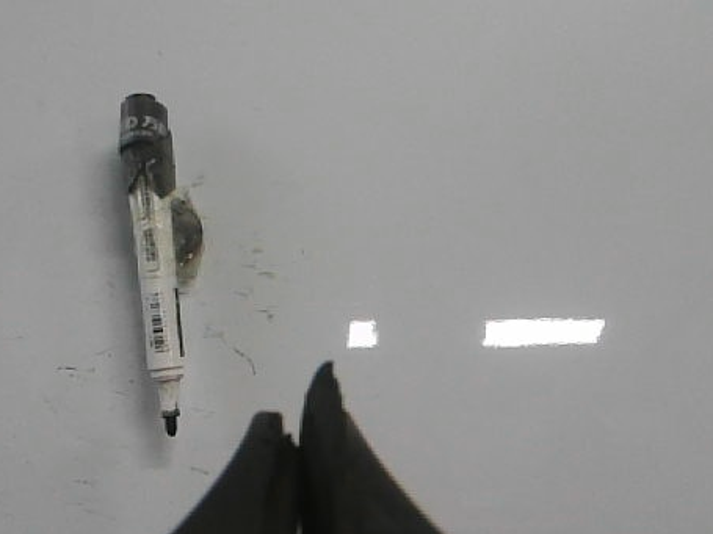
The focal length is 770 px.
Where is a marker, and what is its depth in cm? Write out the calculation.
Location: (144, 138)
Edge pixels: (141, 94), (172, 435)
Apparent size = sqrt((172 - 141)^2 + (435 - 94)^2) = 342 px
Actual size ≈ 13.7 cm
Distance = focal length * actual size / apparent size = 770 * 13.7 / 342 = 30.8 cm
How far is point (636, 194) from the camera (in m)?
0.34
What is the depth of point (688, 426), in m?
0.33
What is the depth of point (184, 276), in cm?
31.8
